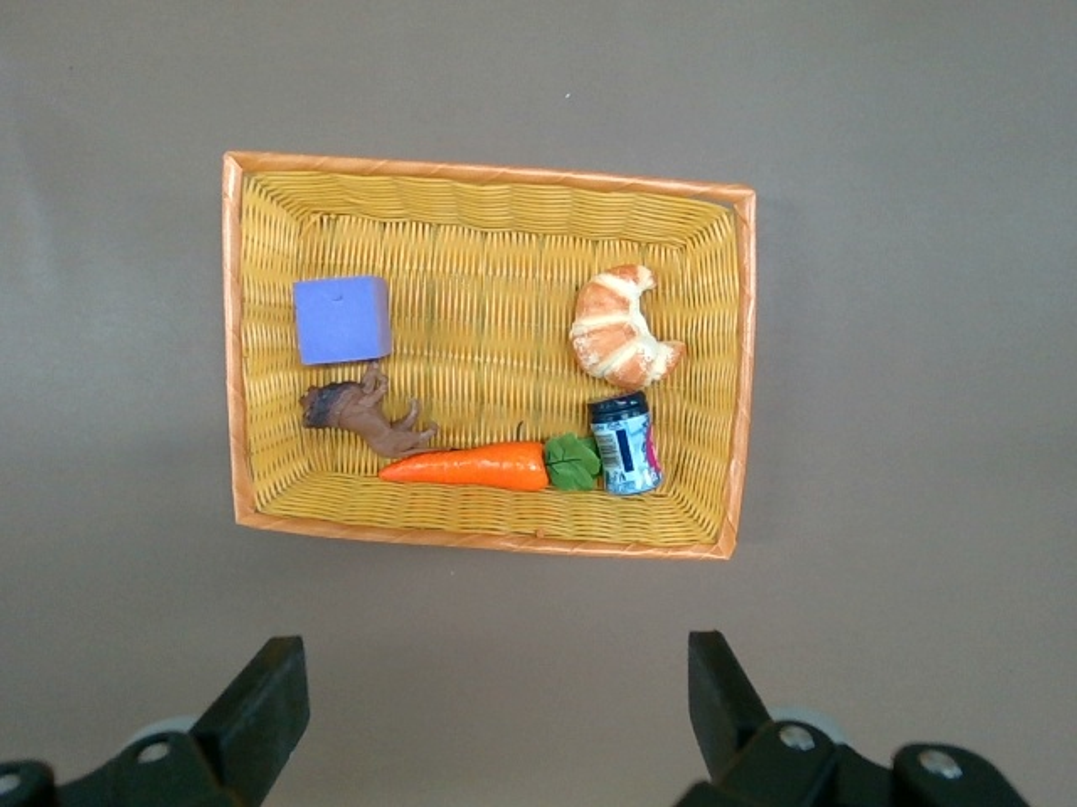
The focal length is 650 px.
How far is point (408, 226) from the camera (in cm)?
53.2
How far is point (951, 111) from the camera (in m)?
0.527
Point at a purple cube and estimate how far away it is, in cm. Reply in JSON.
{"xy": [342, 311], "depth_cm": 48.3}
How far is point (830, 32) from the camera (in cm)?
52.1
